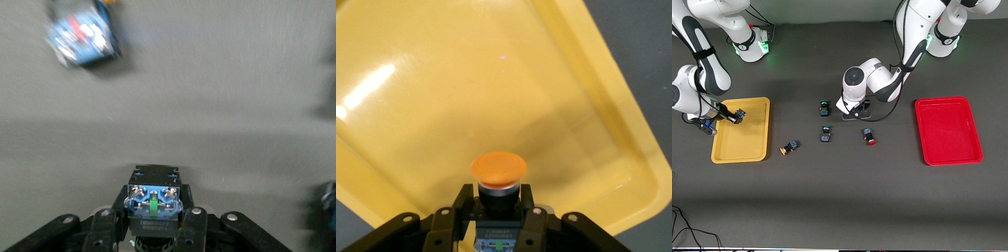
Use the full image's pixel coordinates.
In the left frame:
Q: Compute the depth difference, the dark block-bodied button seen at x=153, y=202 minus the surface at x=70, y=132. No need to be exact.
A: approximately -0.04 metres
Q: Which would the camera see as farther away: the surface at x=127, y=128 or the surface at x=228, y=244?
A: the surface at x=127, y=128
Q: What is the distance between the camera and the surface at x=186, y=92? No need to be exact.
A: approximately 0.16 metres
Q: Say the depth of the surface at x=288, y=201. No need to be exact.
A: approximately 0.17 metres
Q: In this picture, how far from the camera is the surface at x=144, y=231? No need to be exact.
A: approximately 0.13 metres
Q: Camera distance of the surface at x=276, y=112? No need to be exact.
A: approximately 0.16 metres
